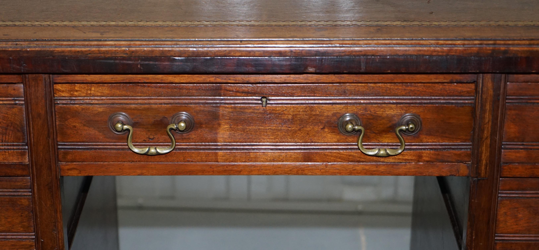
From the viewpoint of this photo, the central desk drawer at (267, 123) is 100 cm away.
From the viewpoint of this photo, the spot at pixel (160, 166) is 102 cm away.
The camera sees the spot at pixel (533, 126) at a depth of 98 cm.
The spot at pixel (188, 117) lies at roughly 99 cm from the camera.
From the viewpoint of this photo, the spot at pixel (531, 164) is 100 cm away.
